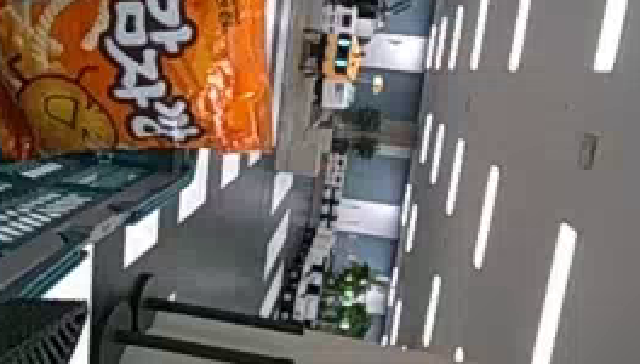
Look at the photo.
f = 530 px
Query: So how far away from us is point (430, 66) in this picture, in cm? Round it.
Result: The depth is 1264 cm.
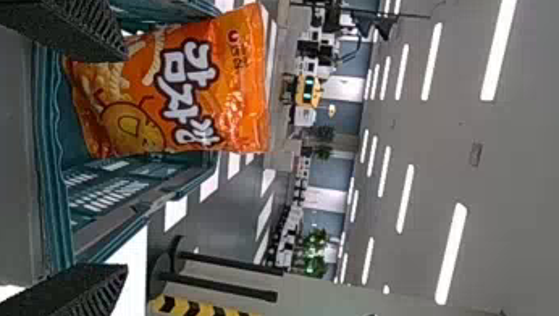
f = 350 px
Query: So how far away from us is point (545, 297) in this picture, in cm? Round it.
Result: The depth is 248 cm.
